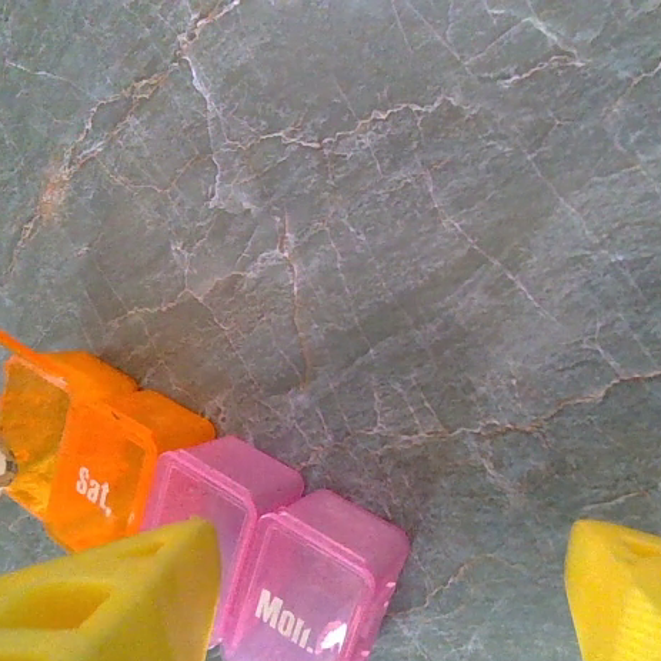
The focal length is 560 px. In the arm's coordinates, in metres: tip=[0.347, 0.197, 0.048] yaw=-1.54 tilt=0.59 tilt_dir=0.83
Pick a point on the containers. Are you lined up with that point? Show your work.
Containers: pixel (307, 591)
Where the gripper would land: (454, 494)
Gap right in the picture ~ -0.023 m
Gap up in the picture ~ -0.016 m
Picture right, in the arm's axes = (cos(yaw), sin(yaw)) = (cos(-1.54), sin(-1.54)) = (0.031, -1.000)
Picture up, in the arm's axes = (-sin(yaw), cos(yaw)) = (1.000, 0.031)
Move = gap right * picture right + gap up * picture up = -0.023 * (0.031, -1.000) + (-0.016) * (1.000, 0.031) = (-0.017, 0.023) m
Target = tip + move = (0.347, 0.197) + (-0.017, 0.023) = (0.330, 0.220) m
Distance to move = sqrt((-0.017)**2 + 0.023**2) = 0.029 m
Lined up (within 0.02 m)? 0.029 >= 0.02, so no
